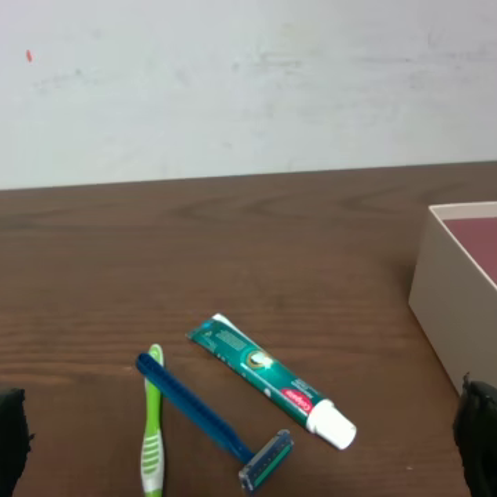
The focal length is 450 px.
Q1. Can you estimate how wide the toothpaste tube at (216, 336) actually is?
A1. 0.8 in

Q2. Find the real distance, not the image one, between the green toothbrush at (153, 449) and the blue razor at (261, 463).
A2. 2.4 in

Q3. which is deeper the blue razor at (261, 463) or the toothpaste tube at (216, 336)
A3. the toothpaste tube

